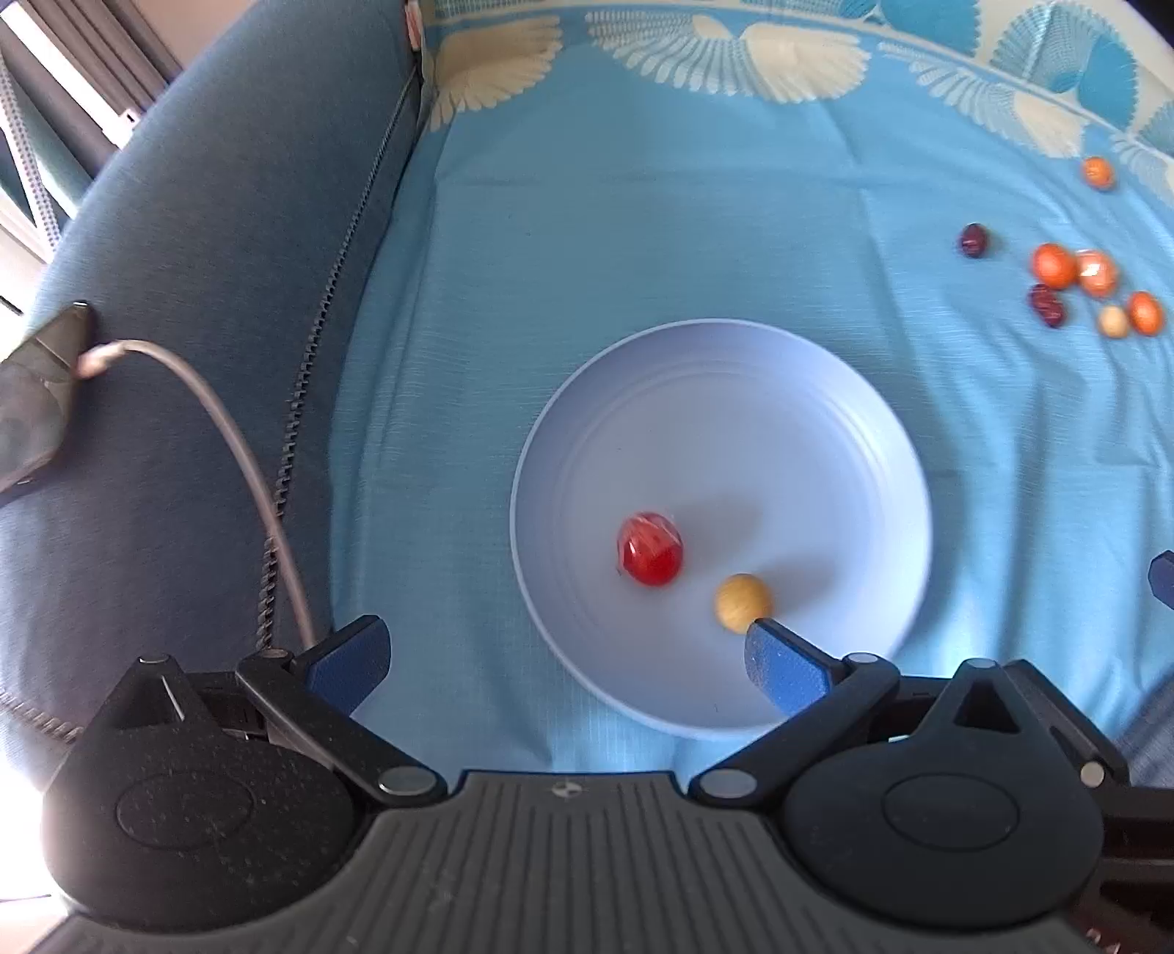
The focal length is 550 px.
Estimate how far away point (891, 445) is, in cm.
23.7
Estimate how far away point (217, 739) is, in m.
0.059
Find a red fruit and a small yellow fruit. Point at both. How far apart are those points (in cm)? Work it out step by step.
Red fruit: pixel (650, 544), depth: about 23.2 cm
Small yellow fruit: pixel (743, 597), depth: about 23.0 cm
Gap across the image: about 4.8 cm
Depth gap = 23.2 - 23.0 = 0.2 cm
Distance = sqrt(gap across the image^2 + depth gap^2) = sqrt(4.8^2 + 0.2^2) = 4.8 cm
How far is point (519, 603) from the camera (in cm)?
25.3
